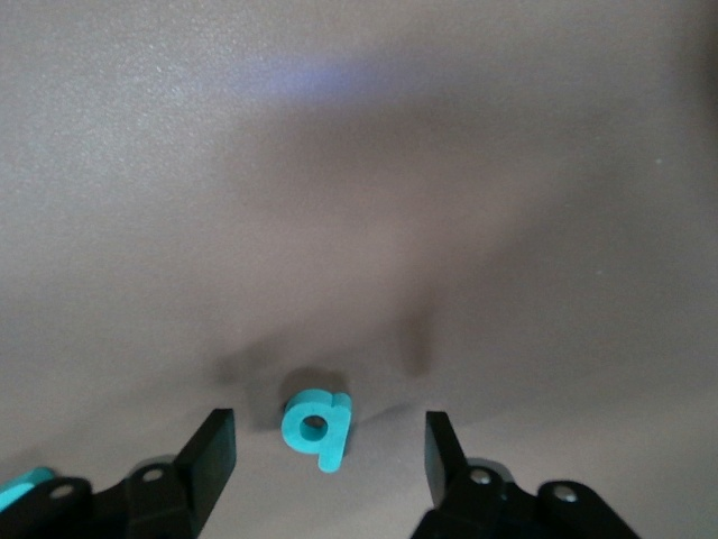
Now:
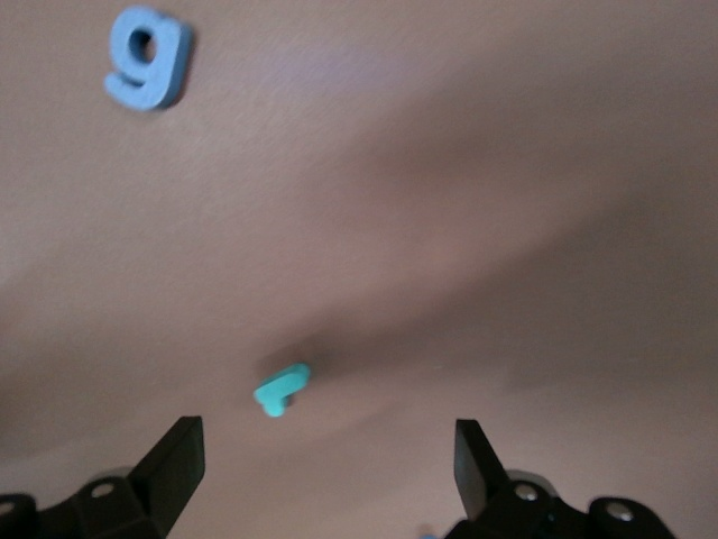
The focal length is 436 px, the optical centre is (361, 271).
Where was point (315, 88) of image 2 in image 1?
[7, 179]
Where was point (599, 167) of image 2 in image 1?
[341, 277]
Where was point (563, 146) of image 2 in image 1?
[299, 255]
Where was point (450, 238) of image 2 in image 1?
[190, 344]
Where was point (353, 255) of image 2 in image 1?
[84, 358]
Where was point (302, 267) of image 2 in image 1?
[26, 370]
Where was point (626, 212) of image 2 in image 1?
[374, 323]
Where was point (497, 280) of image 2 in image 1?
[247, 386]
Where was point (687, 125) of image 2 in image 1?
[425, 239]
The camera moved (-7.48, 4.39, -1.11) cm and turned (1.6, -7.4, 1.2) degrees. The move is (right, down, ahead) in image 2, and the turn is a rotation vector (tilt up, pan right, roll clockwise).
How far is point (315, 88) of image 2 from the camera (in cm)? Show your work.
Match in image 1: (7, 179)
Lens distortion: small
Without the rotation = (7, 179) rotated by (-1.6, 7.4, -1.2) degrees = (92, 205)
Disparity in x = 92 - 315 = -223 px
Pixels from centre = 92 - 361 = -269 px
Depth = (focal length · move right - pixels from centre · move ahead) / disparity = (436 · (-7.48) - (-269) · (-1.11)) / (-223) = (-3261.28 - 298.59) / (-223) = -3559.87 / (-223) = 16.0 cm
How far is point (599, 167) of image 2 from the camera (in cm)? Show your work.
Match in image 1: (341, 277)
Lens distortion: small
Without the rotation = (341, 277) rotated by (-1.6, 7.4, -1.2) degrees = (398, 289)
Disparity in x = 398 - 599 = -201 px
Pixels from centre = 398 - 361 = 37 px
Depth = (focal length · move right - pixels from centre · move ahead) / disparity = (436 · (-7.48) - 37 · (-1.11)) / (-201) = (-3261.28 - (-41.07)) / (-201) = -3220.21 / (-201) = 16.0 cm
